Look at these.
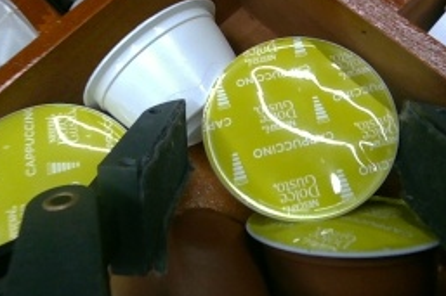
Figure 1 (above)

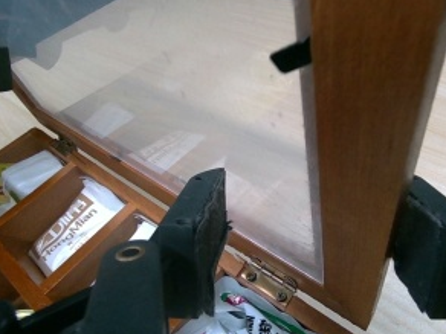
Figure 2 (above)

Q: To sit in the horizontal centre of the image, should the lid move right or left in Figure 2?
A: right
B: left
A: A
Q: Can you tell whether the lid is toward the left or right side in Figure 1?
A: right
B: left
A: A
